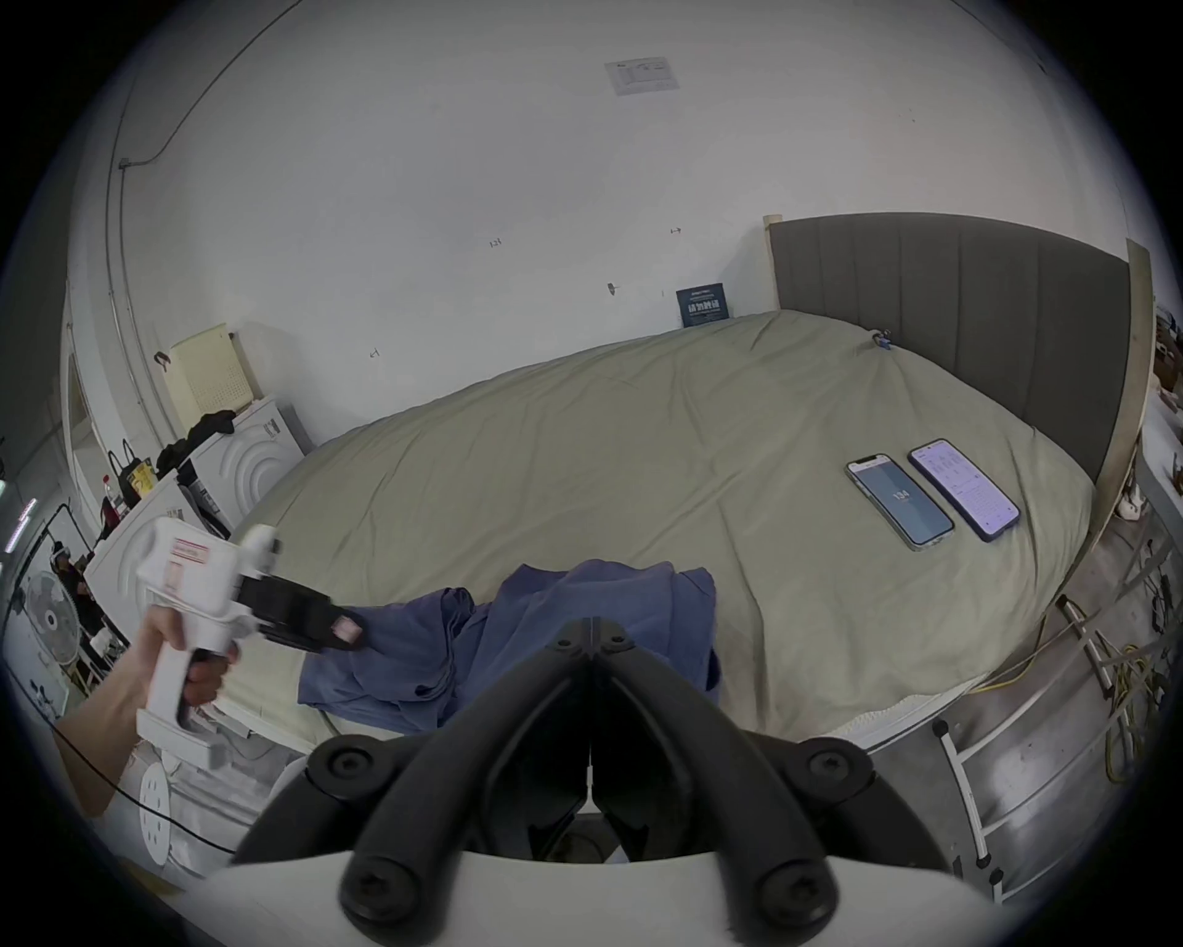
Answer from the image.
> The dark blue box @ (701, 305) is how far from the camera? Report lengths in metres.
1.131 m
